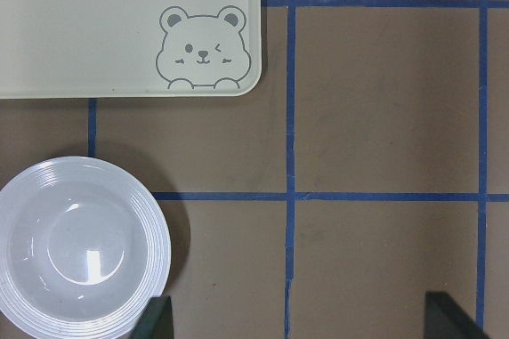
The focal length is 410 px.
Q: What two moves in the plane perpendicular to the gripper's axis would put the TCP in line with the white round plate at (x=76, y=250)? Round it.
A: 10 inches left and 4 inches down
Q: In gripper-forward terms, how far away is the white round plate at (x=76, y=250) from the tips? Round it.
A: 13 inches
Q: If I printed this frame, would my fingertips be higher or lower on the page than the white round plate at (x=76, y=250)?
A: lower
